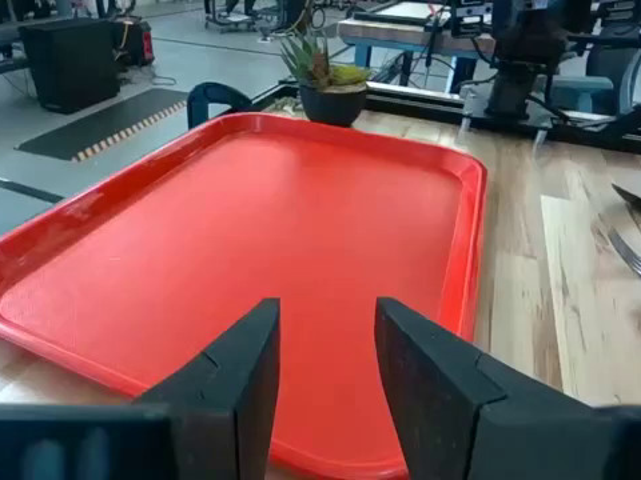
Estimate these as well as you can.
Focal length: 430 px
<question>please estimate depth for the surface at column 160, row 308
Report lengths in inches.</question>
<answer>It's about 12.1 inches away.</answer>
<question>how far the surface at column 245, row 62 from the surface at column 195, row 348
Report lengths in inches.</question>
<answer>188.8 inches</answer>
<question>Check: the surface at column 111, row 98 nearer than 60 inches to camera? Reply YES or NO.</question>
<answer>NO</answer>
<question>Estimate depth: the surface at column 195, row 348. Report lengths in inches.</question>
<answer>The surface at column 195, row 348 sits about 11.0 inches away.</answer>
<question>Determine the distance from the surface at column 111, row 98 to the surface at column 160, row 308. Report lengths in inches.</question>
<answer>About 150.1 inches.</answer>
